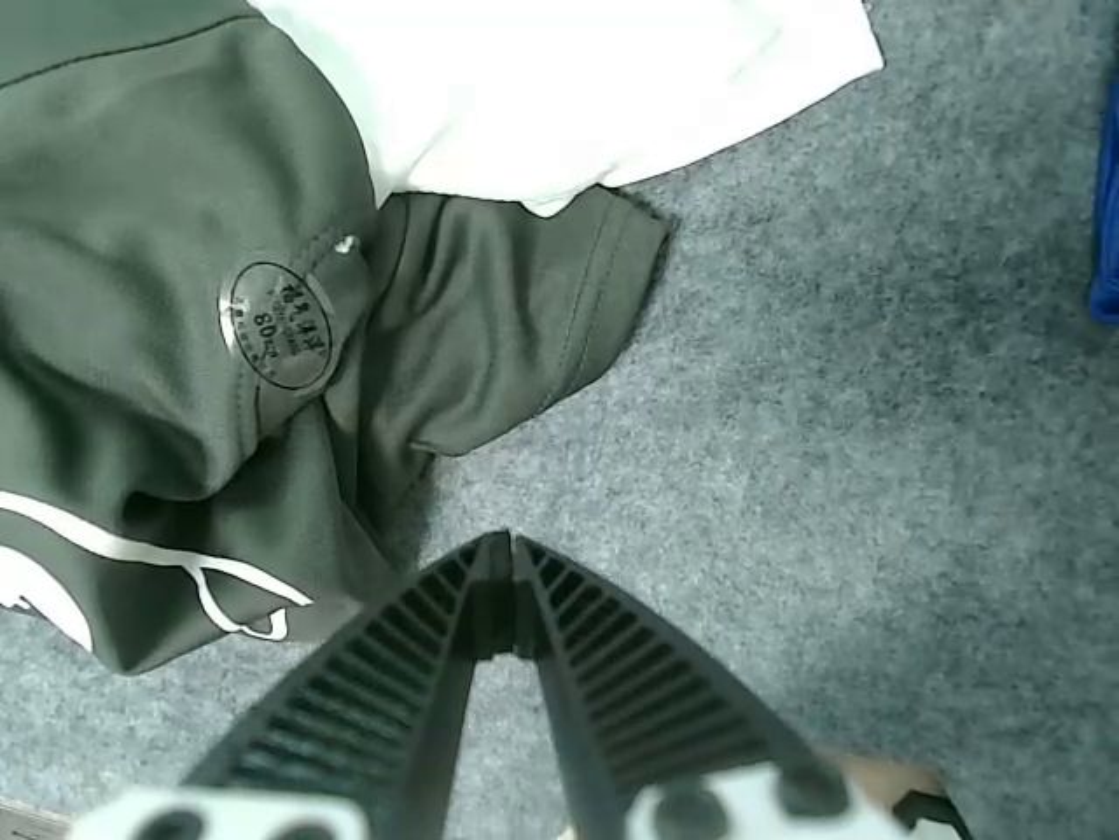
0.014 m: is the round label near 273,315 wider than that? yes
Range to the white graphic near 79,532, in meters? 0.175
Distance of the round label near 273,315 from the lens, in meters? 0.187
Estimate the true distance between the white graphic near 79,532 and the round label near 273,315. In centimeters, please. 6.4
